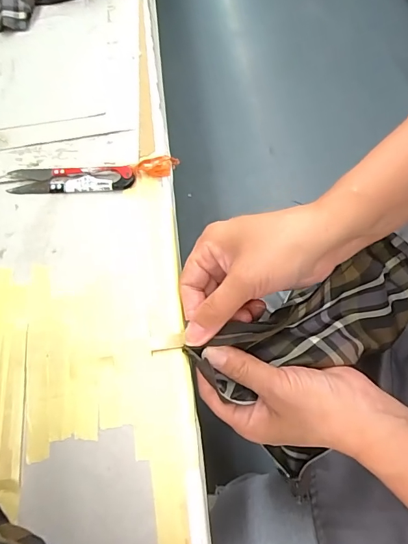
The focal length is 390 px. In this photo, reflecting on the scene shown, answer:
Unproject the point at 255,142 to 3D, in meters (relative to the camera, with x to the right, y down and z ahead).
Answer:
(0.205, -0.519, 1.578)

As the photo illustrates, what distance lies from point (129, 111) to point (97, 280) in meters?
0.168

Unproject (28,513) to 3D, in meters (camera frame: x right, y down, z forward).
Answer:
(-0.099, 0.136, 0.220)

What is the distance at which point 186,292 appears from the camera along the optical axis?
27.3 cm

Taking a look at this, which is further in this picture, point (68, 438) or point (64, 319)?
point (64, 319)

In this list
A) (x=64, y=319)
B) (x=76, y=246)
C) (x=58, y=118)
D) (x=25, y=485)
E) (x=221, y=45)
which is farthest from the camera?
(x=221, y=45)

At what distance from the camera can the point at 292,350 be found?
276 mm

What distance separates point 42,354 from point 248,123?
155.0 centimetres

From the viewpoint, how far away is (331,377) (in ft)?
0.826

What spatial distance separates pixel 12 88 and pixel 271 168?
4.382 ft

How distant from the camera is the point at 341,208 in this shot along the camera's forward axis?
0.240m

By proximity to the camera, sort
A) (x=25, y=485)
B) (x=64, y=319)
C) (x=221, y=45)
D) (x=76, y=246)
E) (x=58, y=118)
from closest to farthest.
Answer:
(x=25, y=485)
(x=64, y=319)
(x=76, y=246)
(x=58, y=118)
(x=221, y=45)

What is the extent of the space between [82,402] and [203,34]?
1.688 metres

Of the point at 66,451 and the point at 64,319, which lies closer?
the point at 66,451

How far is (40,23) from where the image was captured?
41.9 centimetres

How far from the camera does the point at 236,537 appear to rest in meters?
0.415

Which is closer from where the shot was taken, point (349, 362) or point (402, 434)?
point (402, 434)

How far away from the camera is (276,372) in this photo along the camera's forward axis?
25.6cm

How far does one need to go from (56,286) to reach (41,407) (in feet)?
0.267

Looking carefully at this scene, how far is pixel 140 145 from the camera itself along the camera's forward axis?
0.338 metres

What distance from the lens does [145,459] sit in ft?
0.758

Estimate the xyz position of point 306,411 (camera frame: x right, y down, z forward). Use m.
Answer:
(0.063, 0.086, 0.241)

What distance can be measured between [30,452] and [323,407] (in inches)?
7.08
